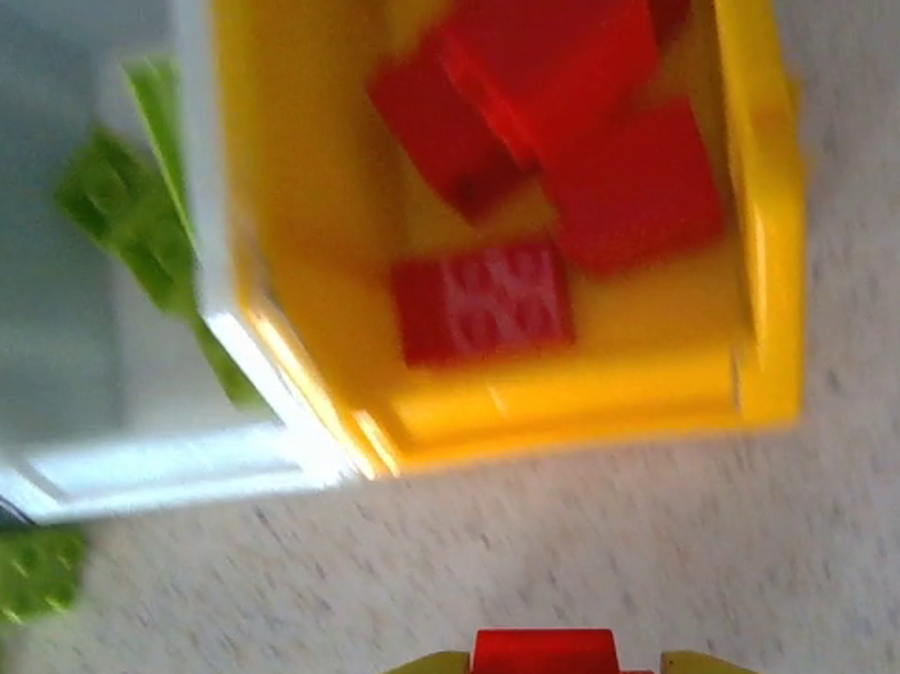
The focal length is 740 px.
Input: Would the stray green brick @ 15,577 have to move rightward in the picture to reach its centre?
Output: Yes
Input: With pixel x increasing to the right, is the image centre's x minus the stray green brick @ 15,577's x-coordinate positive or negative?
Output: Positive
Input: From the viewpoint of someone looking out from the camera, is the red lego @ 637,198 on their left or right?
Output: Right
